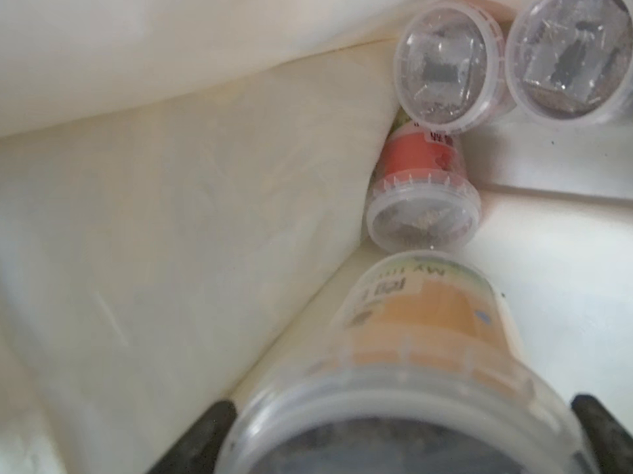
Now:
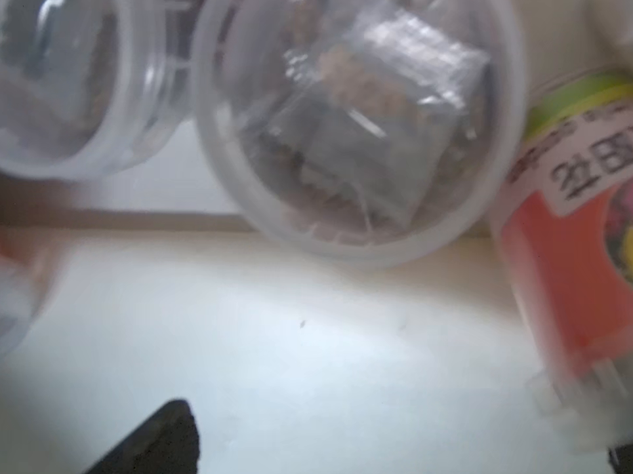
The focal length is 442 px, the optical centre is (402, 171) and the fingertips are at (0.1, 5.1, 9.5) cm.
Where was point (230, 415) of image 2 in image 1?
[586, 315]
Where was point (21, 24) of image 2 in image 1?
[564, 63]
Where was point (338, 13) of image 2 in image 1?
out of view
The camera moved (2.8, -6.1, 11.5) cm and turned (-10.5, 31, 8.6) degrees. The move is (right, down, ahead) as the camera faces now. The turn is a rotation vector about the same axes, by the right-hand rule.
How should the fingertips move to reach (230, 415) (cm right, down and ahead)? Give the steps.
In image 1: (586, 315)
Lens distortion: small
Without the rotation = (586, 315) rotated by (10.5, -31, -8.6) degrees = (346, 212)
Shift in y = 212 − 415 = -203 px
Pixels from centre = 212 − 171 = 41 px
Depth = (focal length × move down − pixels from centre × move ahead) ÷ shift = (442 × (-6.1) − 41 × 11.5) ÷ (-203) = (-2696.2 − 471.5) ÷ (-203) = -3167.7 ÷ (-203) = 15.6 cm
Right of the camera ≈ -6.1 cm
Down from the camera ≈ 8.0 cm
Offset = (right, down, depth) − fingertips = (-6.1, 8.0, 15.6) − (0.1, 5.1, 9.5) = (-6.2, 2.9, 6.1) cm
Between the fingers? no
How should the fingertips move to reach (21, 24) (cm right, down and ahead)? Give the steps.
In image 1: (564, 63)
Lens distortion: small
Without the rotation = (564, 63) rotated by (10.5, -31, -8.6) degrees = (295, -29)
Shift in x = 295 − 21 = 274 px
Pixels from centre = 295 − 402 = -107 px
Depth = (focal length × move right − pixels from centre × move ahead) ÷ shift = (442 × 2.8 − (-107) × 11.5) ÷ 274 = (1237.6 − (-1230.5)) ÷ 274 = 2468.1 ÷ 274 = 9.0 cm
Right of the camera ≈ -7.8 cm
Down from the camera ≈ -2.8 cm
Offset = (right, down, depth) − fingertips = (-7.8, -2.8, 9.0) − (0.1, 5.1, 9.5) = (-7.9, -7.9, -0.5) cm
Between the fingers? no
